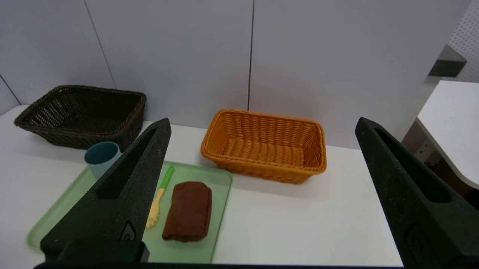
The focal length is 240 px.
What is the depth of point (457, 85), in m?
1.014
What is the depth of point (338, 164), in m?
0.662
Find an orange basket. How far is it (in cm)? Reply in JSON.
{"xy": [264, 145], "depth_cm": 69.6}
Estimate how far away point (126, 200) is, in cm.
7.2
